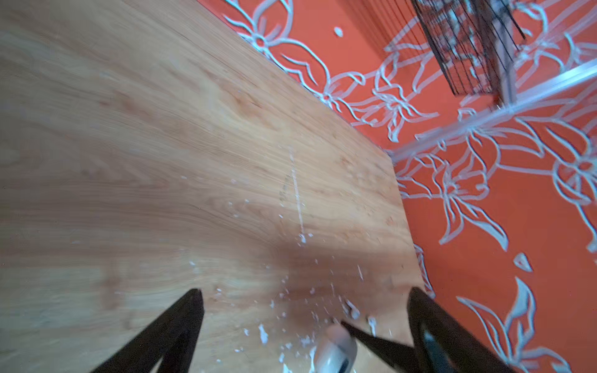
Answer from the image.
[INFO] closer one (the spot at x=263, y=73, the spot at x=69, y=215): spot at x=69, y=215
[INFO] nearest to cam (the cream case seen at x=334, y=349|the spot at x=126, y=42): cream case seen at x=334, y=349
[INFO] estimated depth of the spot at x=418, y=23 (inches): 18.1
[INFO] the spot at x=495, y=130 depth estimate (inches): 27.8
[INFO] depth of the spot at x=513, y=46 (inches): 20.0
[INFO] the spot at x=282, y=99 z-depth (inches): 17.9
